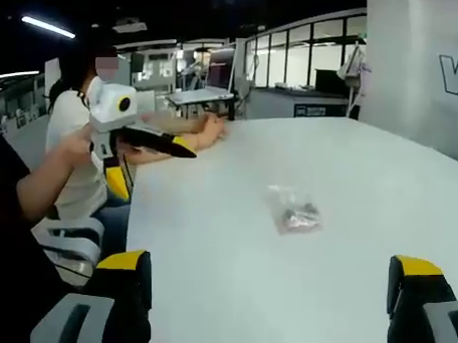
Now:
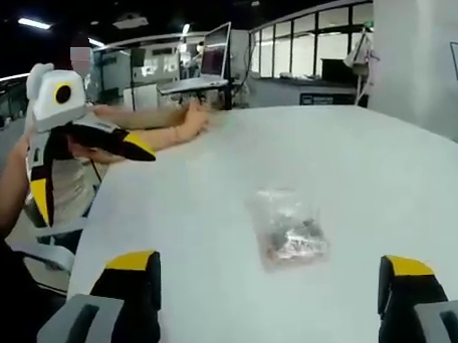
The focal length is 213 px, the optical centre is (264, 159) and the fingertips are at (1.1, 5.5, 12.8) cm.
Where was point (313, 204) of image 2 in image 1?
[316, 198]
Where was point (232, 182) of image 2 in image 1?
[251, 180]
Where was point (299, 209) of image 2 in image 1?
[304, 198]
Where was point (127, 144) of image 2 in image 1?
[174, 145]
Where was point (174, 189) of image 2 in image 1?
[204, 185]
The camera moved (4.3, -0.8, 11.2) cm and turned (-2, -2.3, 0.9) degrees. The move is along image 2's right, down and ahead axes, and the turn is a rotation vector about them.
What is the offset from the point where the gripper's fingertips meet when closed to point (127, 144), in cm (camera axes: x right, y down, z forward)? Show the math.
In image 1: (174, 145)
Lens distortion: too large to triangulate
Depth ≈ 25.3 cm
Right of the camera ≈ -19.2 cm
Down from the camera ≈ -2.1 cm
Offset = (right, down, depth) − fingertips = (-19.2, -2.1, 25.3) − (1.1, 5.5, 12.8) = (-20.3, -7.6, 12.5) cm
Between the fingers? no
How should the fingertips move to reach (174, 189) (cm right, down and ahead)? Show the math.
In image 1: (204, 185)
Lens distortion: too large to triangulate
Depth ≈ 33.0 cm
Right of the camera ≈ -15.0 cm
Down from the camera ≈ 4.9 cm
Offset = (right, down, depth) − fingertips = (-15.0, 4.9, 33.0) − (1.1, 5.5, 12.8) = (-16.1, -0.6, 20.2) cm
Between the fingers? no
